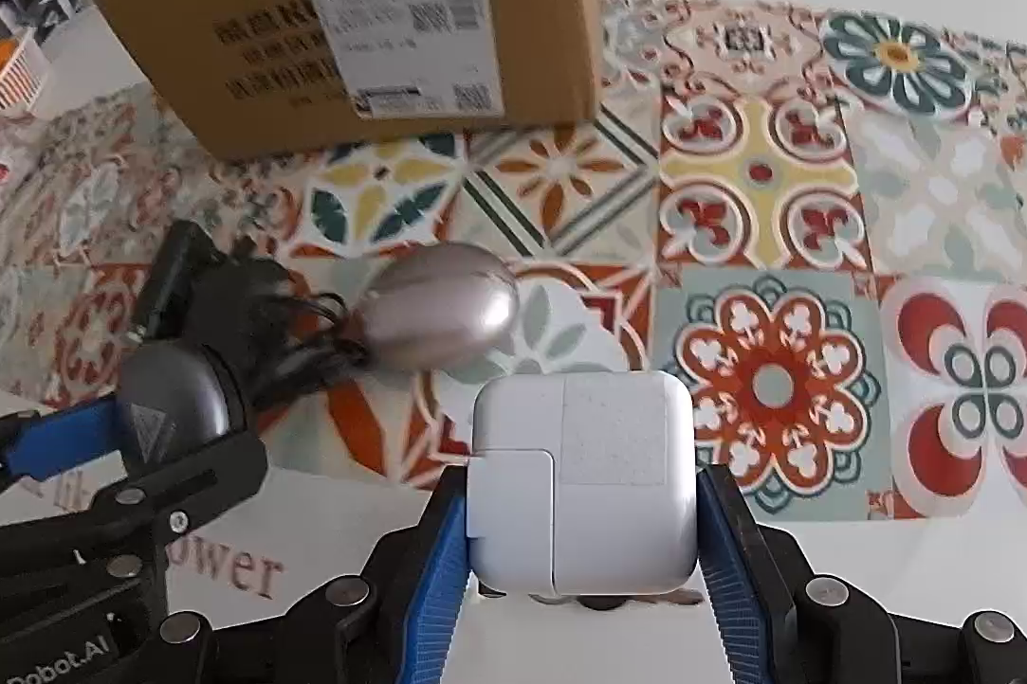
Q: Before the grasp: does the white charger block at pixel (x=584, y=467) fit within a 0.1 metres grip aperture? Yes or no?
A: Yes
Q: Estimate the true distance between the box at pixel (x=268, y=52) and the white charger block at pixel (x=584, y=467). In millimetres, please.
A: Straight line: 237 millimetres.
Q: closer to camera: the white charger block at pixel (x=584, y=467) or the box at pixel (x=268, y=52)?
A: The nearer one is the white charger block.
